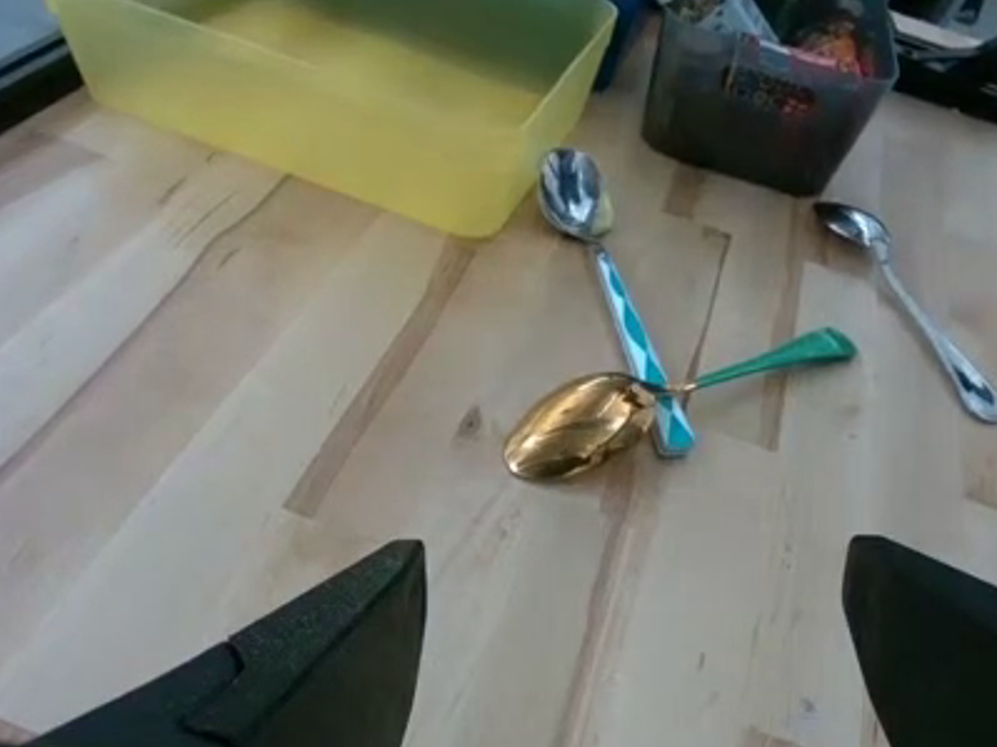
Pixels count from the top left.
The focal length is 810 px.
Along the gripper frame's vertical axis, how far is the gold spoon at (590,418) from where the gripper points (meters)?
0.05 m down

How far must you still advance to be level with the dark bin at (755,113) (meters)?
0.41 m

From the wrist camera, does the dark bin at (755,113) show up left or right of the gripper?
right

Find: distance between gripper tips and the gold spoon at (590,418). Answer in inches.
8 in

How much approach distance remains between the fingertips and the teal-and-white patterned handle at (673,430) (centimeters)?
22 cm

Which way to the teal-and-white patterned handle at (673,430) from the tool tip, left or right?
right

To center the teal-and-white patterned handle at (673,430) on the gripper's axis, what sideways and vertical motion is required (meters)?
0.03 m to the right, then 0.06 m down

